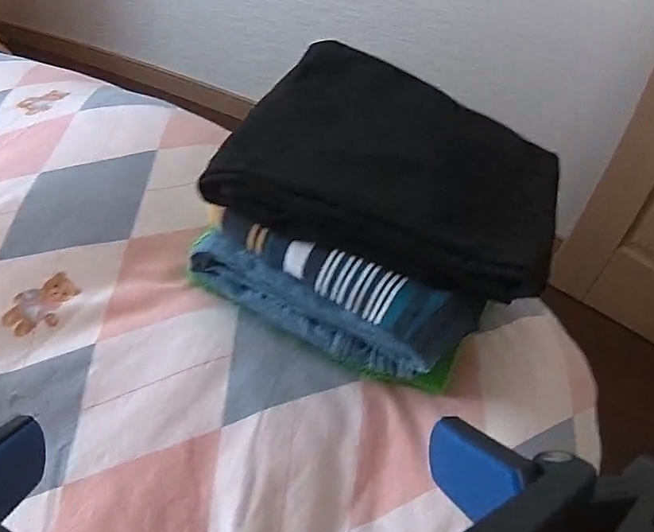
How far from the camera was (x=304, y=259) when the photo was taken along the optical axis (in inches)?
19.05

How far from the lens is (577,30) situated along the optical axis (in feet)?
3.823

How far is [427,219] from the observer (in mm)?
452

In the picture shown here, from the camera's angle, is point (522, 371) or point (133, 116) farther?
point (133, 116)

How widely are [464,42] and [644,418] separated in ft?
3.195

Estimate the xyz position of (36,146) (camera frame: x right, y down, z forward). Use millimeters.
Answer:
(-340, -144, 630)

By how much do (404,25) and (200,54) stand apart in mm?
664

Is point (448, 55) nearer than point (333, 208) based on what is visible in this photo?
No

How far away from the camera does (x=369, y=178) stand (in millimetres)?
472

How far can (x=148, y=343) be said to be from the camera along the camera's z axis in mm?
498

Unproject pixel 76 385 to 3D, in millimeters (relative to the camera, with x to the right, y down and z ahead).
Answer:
(-208, 101, 458)

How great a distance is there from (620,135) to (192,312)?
3.817 ft

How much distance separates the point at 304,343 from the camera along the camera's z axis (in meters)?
0.528

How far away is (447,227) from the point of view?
450 millimetres

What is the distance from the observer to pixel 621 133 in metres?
1.259

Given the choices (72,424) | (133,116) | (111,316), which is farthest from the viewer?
(133,116)

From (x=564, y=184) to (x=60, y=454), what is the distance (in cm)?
133.8

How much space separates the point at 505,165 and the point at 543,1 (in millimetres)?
885

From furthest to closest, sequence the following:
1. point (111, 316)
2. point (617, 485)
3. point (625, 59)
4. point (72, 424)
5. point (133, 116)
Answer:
point (625, 59) > point (133, 116) > point (111, 316) > point (72, 424) > point (617, 485)

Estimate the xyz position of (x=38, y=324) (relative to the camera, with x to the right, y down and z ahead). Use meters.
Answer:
(-0.260, 0.053, 0.488)

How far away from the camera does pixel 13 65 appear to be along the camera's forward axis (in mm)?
789

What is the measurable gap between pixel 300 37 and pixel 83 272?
117.4 cm
